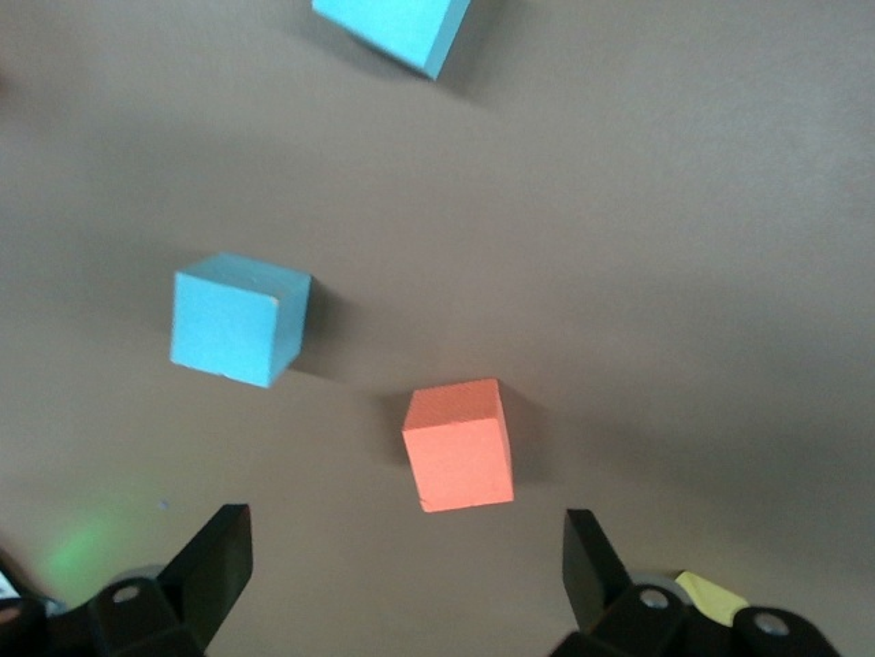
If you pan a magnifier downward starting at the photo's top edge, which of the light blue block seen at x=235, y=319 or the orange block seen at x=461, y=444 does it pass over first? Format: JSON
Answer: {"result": "the light blue block"}
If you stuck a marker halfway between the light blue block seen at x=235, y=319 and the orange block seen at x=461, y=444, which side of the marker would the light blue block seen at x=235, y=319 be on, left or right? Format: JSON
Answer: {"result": "left"}
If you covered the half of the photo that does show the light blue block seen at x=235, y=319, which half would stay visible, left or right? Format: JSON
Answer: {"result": "right"}
